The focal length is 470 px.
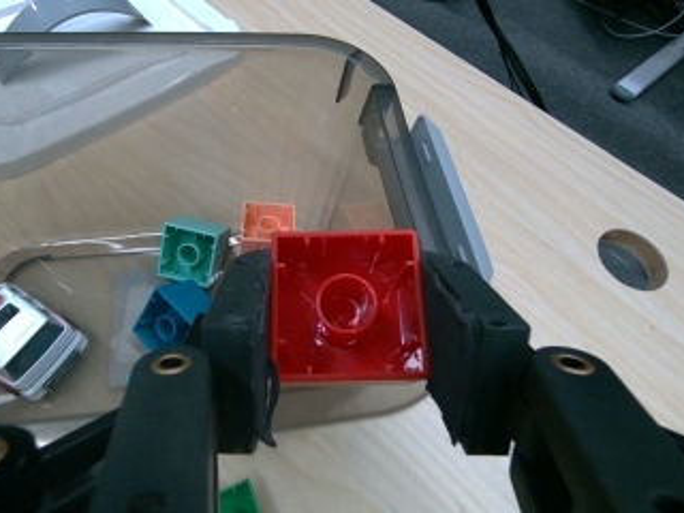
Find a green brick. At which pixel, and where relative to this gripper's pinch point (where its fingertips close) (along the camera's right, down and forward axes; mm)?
(193, 251), offset (-86, -10, 150)

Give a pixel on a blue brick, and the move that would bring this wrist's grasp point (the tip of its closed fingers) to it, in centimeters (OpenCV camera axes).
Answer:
(169,311), offset (-9.0, 2.2, 12.5)

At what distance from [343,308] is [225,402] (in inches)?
1.26

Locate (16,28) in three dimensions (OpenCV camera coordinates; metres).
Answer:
(-0.226, -0.158, 0.302)

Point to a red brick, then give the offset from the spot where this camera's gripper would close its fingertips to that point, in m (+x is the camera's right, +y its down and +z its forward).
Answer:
(347,304), offset (0.001, 0.003, -0.016)

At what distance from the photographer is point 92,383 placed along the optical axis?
0.773ft

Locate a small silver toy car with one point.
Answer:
(16, 340)

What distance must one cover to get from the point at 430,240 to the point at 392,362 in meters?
0.078

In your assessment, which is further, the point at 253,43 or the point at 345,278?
the point at 253,43

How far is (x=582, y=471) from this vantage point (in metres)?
0.054

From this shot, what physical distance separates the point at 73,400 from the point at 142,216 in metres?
0.118

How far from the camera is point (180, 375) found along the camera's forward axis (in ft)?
0.216

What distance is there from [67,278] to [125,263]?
0.110 ft

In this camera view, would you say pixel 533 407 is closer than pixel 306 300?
Yes

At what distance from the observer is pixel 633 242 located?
1.191 ft

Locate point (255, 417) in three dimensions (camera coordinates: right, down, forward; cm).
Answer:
(-1.4, 2.7, 7.6)

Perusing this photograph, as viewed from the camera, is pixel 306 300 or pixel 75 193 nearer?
pixel 306 300

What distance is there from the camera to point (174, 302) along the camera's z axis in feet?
0.777

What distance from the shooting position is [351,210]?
0.757ft

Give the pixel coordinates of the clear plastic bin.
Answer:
[172, 54]

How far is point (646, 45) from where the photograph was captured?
1.683 m

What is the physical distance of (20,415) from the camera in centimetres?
22.1

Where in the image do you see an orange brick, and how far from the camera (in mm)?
(268, 221), 275 mm
